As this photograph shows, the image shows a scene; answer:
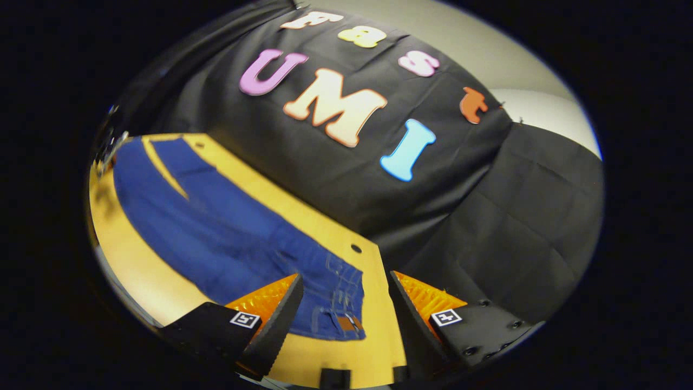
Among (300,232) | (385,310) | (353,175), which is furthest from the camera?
(353,175)

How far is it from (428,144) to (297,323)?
32.03 inches

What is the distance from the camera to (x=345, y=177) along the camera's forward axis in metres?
0.704

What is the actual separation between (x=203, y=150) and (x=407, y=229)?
1109 millimetres

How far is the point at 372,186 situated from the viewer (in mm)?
719

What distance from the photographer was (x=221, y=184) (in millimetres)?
416

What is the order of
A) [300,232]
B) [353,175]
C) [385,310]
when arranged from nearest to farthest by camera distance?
1. [385,310]
2. [300,232]
3. [353,175]

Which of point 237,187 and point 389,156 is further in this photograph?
point 389,156

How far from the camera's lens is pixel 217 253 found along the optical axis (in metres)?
0.253

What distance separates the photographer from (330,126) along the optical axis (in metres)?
0.616

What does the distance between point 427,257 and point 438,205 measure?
1.051 ft

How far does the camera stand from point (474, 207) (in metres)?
0.720

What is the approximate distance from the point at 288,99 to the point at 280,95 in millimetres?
49

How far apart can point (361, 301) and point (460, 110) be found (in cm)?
98.5

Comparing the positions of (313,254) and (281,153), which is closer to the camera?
(313,254)

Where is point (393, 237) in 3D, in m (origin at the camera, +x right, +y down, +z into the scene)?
(0.239, 0.227, 0.861)

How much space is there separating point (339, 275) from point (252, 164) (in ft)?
2.139

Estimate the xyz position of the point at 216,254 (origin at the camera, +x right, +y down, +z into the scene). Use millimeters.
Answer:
(-255, 122, 248)

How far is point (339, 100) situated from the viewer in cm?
57.6

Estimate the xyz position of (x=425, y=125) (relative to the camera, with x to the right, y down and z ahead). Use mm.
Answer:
(339, -362, 632)

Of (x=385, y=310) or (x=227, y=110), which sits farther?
(x=227, y=110)

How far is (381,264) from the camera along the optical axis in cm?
67.5

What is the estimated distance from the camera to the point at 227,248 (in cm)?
28.1
